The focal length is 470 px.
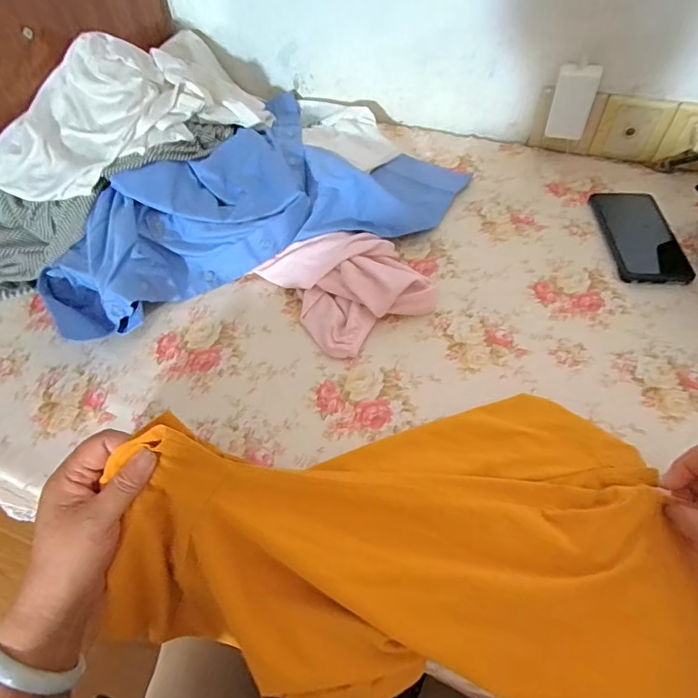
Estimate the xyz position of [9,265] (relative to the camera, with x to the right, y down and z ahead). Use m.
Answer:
(-0.407, -0.099, 0.567)

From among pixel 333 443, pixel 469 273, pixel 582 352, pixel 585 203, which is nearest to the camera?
pixel 333 443

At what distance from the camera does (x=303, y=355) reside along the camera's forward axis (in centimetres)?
49.6

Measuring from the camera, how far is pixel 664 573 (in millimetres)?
326

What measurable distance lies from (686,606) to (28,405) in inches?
22.91

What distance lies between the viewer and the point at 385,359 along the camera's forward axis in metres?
0.486

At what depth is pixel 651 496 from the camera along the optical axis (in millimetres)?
356

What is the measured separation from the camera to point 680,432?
0.427 meters

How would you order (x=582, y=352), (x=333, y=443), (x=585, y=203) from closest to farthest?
(x=333, y=443) → (x=582, y=352) → (x=585, y=203)

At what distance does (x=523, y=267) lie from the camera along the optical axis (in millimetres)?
562

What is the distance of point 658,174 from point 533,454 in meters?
0.532

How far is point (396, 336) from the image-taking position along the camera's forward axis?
19.98 inches

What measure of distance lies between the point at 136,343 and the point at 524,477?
0.408 metres

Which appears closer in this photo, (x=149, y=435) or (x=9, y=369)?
(x=149, y=435)

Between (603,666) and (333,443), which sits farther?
(333,443)

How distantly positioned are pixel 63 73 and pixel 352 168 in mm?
378

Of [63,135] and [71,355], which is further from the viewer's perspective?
[63,135]

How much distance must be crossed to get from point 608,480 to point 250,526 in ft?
0.912

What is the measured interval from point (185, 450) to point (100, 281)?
26.3cm

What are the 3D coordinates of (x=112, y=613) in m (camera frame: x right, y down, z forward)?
(-0.185, 0.206, 0.363)

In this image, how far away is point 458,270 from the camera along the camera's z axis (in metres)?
0.563

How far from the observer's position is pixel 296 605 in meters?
0.329

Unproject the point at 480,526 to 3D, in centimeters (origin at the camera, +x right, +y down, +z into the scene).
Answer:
(9.8, 13.2, 34.8)
